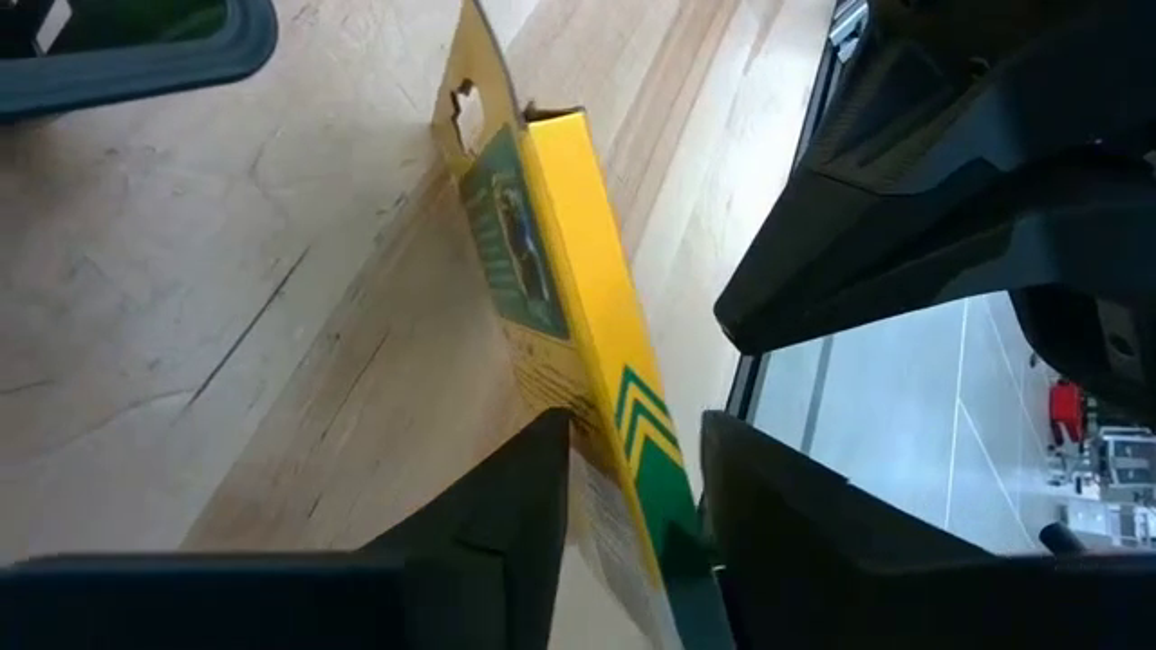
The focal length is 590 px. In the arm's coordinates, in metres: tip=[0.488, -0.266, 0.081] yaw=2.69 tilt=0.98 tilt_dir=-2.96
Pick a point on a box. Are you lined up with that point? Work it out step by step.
Box: pixel (519, 152)
Spot straight below the gripper: (465, 431)
Offset right in the picture ≈ -0.035 m (as if seen from straight overhead; perspective puts the point's pixel right of the landing spot)
Offset up in the picture ≈ 0.041 m
Picture right, in the arm's axes = (cos(yaw), sin(yaw)) = (cos(2.69), sin(2.69)) = (-0.900, 0.436)
Picture up, in the arm's axes = (-sin(yaw), cos(yaw)) = (-0.436, -0.900)
Move = offset right · picture right + offset up · picture up = -0.035 · (-0.900, 0.436) + 0.041 · (-0.436, -0.900) = (0.014, -0.052) m
Goal = tip + move = (0.488, -0.266) + (0.014, -0.052) = (0.502, -0.318) m
Length of the move = √(0.014² + (-0.052)²) = 0.054 m
Lined up (within 0.02 m)? 0.054 ≥ 0.02, so no
